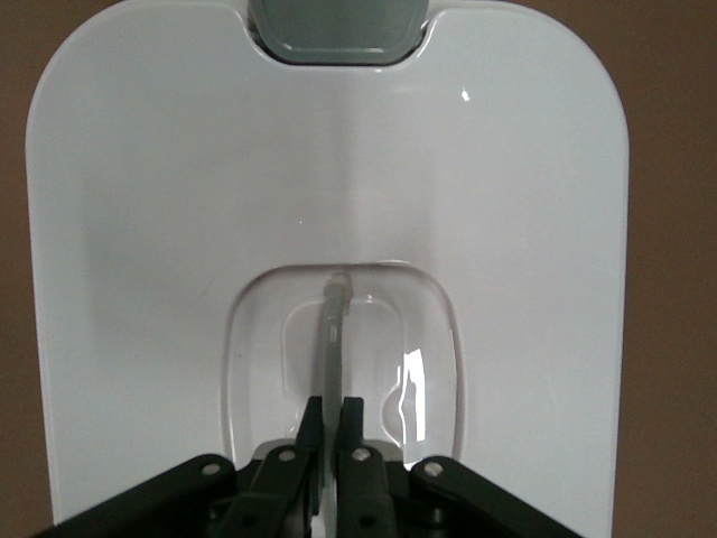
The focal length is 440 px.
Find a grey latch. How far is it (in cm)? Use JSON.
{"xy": [329, 33], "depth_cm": 15.3}
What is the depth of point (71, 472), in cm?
17.2
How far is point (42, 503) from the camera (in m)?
0.178
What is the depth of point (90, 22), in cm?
15.1
